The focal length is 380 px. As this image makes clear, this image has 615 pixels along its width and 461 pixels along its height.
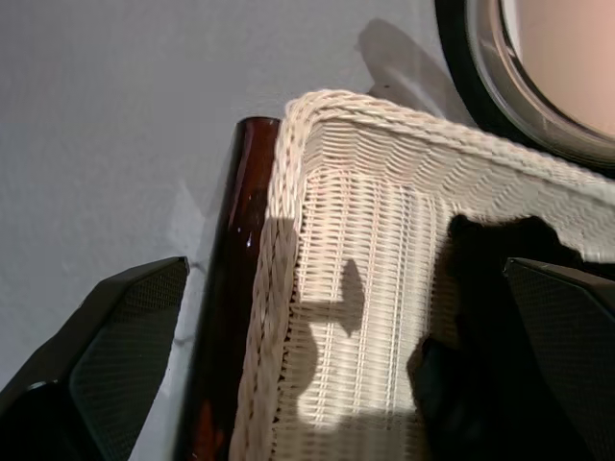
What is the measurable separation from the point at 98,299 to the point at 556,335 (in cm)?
9.9

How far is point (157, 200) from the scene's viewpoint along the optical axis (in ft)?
1.830

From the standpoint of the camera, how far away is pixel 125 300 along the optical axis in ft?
0.265

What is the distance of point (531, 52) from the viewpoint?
0.264 m

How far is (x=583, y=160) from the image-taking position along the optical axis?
272 mm

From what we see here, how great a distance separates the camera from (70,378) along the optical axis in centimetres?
6.3

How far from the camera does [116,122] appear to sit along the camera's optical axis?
0.574m

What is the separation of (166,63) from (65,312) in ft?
1.335

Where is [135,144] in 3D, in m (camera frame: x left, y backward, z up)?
(0.256, -0.570, 0.137)

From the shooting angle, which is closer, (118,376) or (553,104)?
(118,376)

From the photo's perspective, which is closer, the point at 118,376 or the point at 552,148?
the point at 118,376

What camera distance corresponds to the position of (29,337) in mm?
501

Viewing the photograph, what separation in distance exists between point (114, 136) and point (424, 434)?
564mm

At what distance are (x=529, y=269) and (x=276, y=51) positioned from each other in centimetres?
63.3

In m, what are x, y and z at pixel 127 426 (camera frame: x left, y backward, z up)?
(0.038, -0.080, -0.041)

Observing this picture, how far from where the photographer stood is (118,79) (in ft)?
1.930
